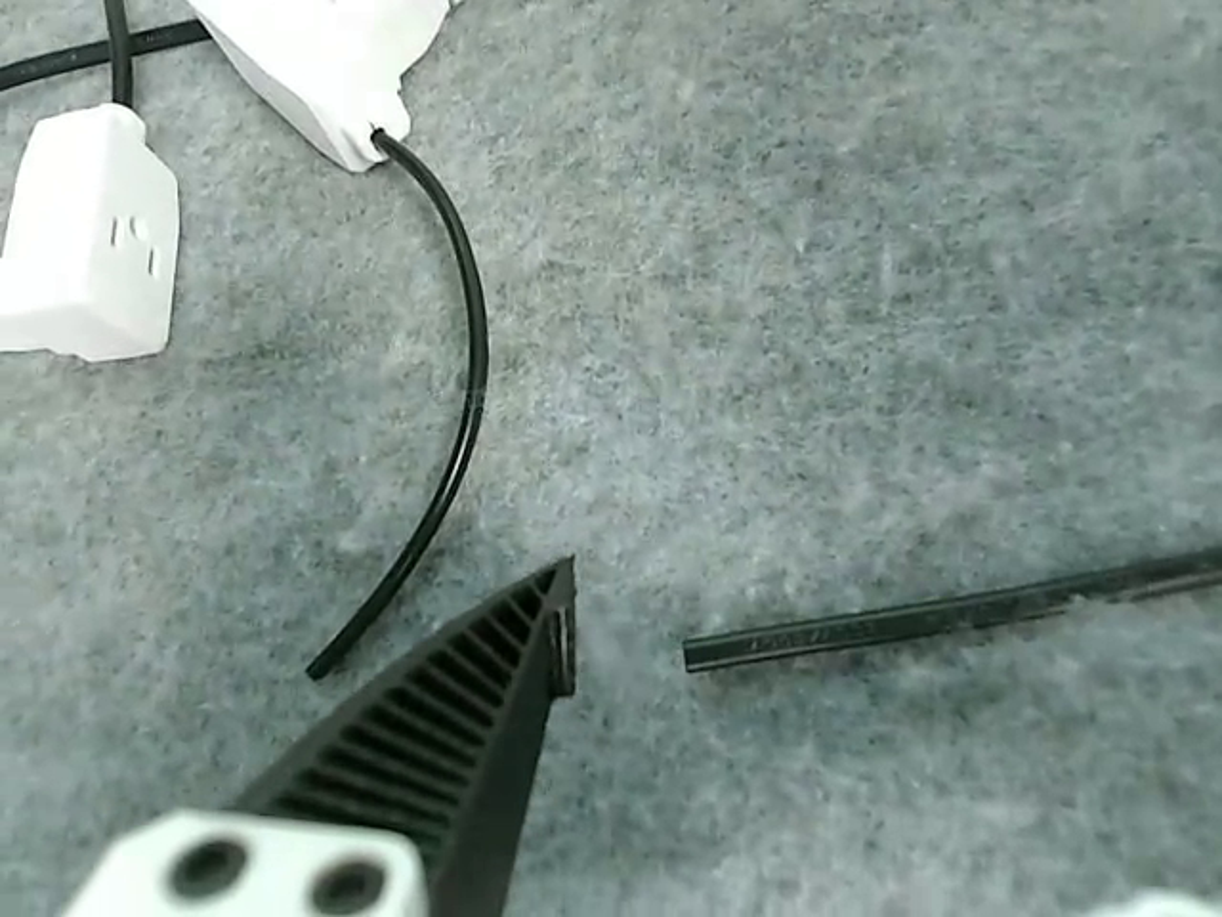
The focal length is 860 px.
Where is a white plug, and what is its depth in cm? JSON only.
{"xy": [90, 243], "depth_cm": 17.3}
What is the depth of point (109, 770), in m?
0.164
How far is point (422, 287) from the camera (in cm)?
18.1
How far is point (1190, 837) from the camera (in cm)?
12.1
